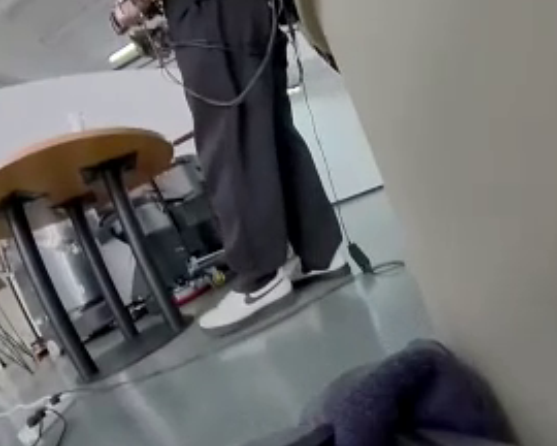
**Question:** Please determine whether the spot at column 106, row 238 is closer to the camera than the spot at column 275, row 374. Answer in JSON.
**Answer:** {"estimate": false}

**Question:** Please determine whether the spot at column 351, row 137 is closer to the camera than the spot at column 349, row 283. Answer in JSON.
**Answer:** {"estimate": false}

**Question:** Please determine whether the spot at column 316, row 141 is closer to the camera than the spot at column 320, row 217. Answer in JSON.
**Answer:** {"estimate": false}

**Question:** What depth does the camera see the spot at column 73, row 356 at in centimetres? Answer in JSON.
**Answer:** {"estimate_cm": 108.0}

